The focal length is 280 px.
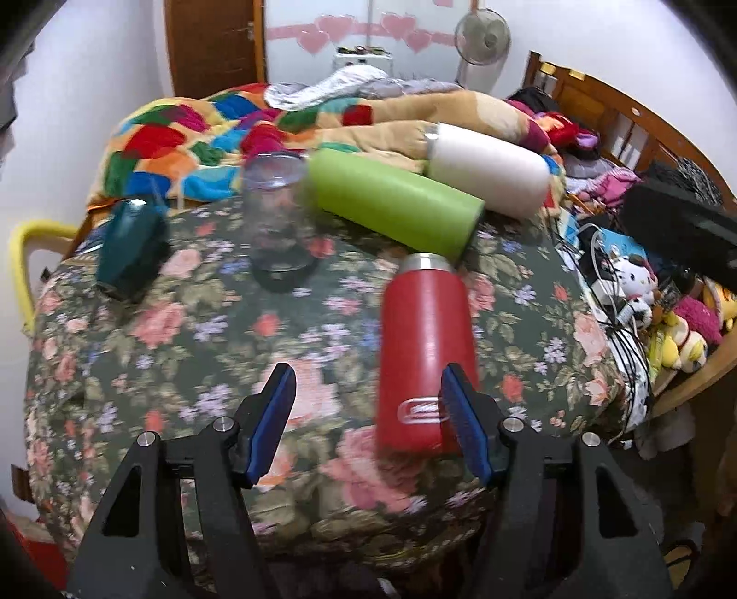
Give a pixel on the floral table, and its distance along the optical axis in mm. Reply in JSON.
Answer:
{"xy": [184, 349], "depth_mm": 190}

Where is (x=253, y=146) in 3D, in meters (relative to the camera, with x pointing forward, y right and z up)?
(0.527, -0.256, 0.333)

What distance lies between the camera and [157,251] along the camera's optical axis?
0.230 m

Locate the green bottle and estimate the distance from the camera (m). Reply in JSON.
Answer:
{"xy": [392, 202], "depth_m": 0.222}

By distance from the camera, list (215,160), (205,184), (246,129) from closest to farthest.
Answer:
(205,184)
(215,160)
(246,129)

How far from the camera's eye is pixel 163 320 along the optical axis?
20.3 cm

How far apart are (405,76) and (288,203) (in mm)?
2135

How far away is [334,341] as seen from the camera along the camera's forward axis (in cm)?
20.4

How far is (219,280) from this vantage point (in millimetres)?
229

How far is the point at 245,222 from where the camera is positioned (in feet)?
0.680

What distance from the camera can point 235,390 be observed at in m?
0.177

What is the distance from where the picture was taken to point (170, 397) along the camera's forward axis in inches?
6.57

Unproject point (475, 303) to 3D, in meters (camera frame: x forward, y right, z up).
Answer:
(0.229, 0.090, -0.006)

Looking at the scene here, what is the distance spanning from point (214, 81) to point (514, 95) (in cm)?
237.0

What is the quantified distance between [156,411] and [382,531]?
18.8 cm

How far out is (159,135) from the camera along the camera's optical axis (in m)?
0.466

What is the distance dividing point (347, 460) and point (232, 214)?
0.873 feet

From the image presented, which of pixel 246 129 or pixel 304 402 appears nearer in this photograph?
pixel 304 402

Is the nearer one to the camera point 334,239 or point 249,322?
point 249,322
